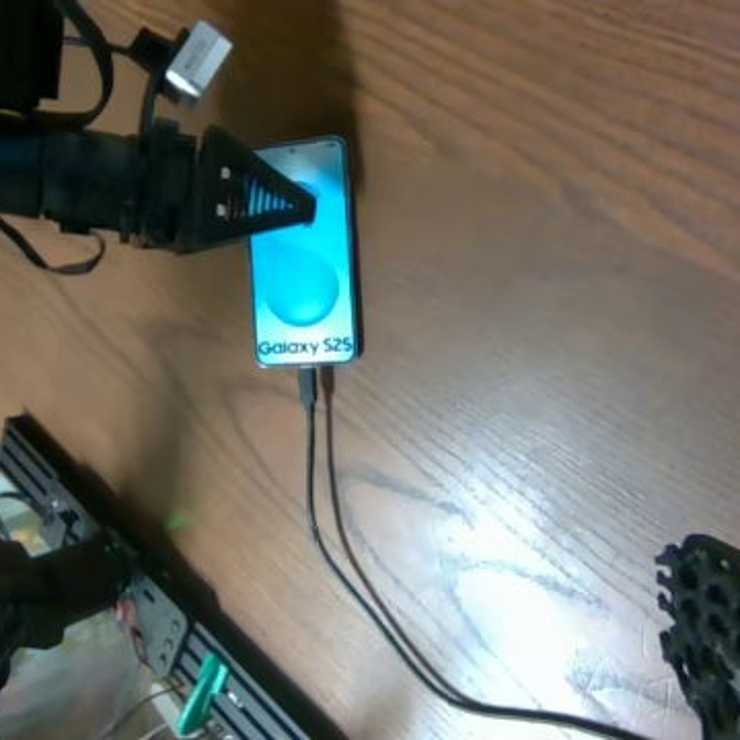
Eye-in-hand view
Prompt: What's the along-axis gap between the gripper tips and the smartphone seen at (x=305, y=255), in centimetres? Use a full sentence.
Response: The approach-axis offset between the TCP and the smartphone seen at (x=305, y=255) is 35.8 centimetres.

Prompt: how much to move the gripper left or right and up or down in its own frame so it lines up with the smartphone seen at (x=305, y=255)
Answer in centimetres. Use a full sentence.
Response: It's 0.6 centimetres left and 4.5 centimetres down in the gripper's frame.

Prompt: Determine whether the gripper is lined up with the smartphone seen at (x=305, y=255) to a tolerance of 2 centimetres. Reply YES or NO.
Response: NO

